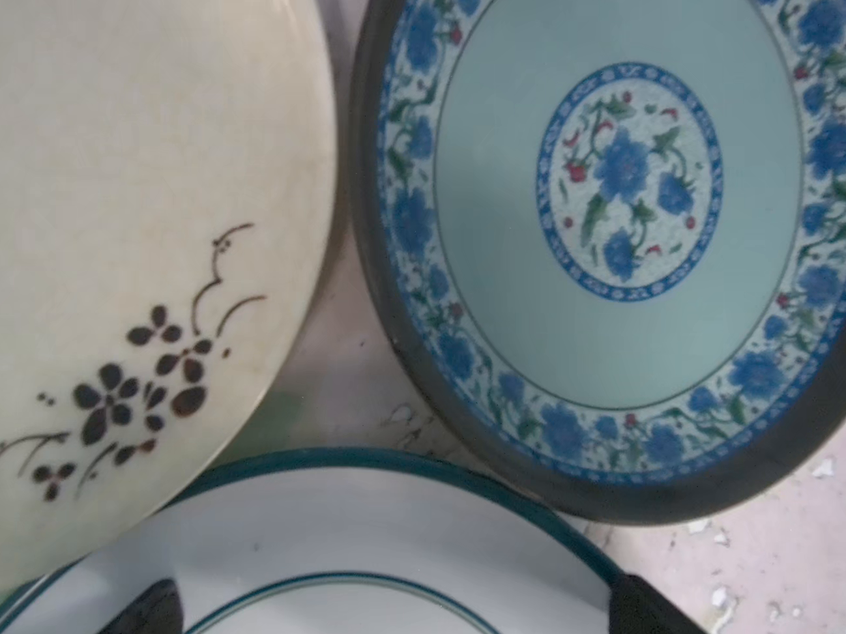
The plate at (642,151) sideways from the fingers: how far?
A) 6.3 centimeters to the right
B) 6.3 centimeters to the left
A) 6.3 centimeters to the right
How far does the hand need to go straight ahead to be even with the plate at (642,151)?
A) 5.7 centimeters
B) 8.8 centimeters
A) 5.7 centimeters
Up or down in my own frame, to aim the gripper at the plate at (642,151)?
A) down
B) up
B) up
